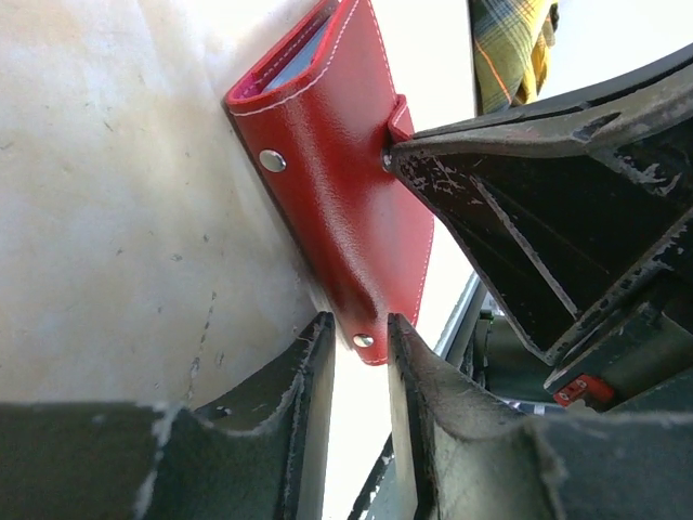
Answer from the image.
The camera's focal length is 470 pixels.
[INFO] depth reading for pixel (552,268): 4 inches.
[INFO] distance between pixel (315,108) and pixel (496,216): 2 inches.
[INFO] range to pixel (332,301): 6 inches.
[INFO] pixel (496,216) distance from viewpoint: 5 inches.
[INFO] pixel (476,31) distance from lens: 14 inches.
